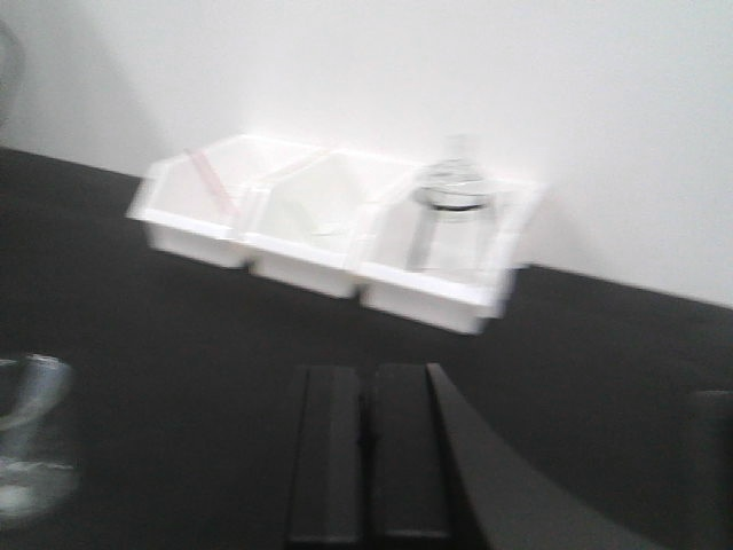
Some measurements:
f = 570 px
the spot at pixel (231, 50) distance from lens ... 84.4cm.
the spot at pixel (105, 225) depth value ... 83.6cm.
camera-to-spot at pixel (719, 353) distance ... 59.9cm.
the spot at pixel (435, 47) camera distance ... 71.5cm.
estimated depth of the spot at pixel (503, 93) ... 70.3cm.
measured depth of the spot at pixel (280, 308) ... 65.3cm.
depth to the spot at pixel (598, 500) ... 43.0cm.
